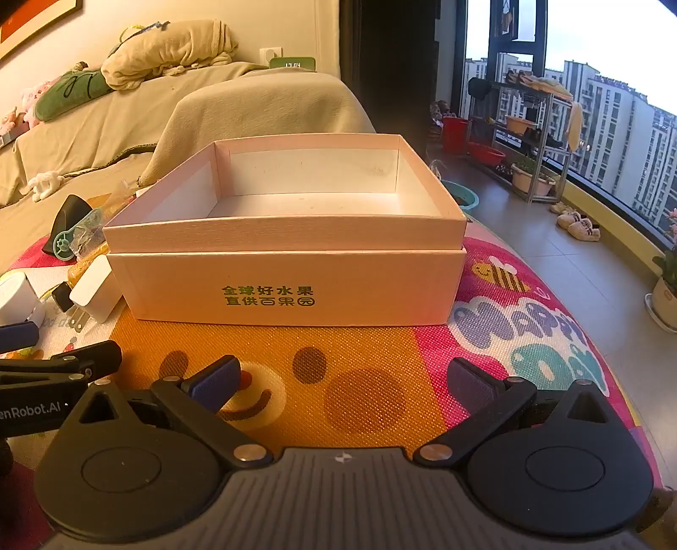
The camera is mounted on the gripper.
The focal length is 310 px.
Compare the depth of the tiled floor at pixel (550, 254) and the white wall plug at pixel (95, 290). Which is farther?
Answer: tiled floor
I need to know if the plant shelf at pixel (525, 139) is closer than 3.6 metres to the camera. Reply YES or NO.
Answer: YES
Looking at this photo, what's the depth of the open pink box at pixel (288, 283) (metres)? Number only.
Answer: 0.158
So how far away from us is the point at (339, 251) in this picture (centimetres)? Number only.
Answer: 14.8
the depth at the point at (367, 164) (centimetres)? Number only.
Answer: 30.9
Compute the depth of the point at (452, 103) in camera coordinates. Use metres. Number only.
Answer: 3.092
